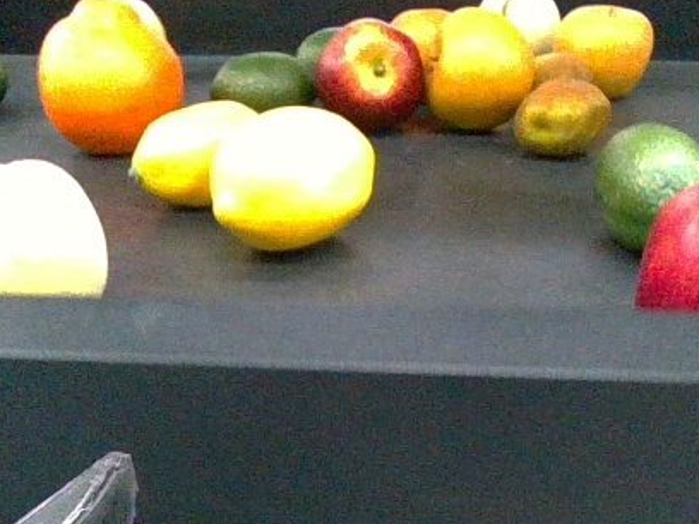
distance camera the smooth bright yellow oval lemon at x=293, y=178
31.6 cm.
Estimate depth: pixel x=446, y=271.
32.5 cm.
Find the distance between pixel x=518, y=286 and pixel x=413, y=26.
29.1 cm.
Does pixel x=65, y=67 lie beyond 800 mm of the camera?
No.
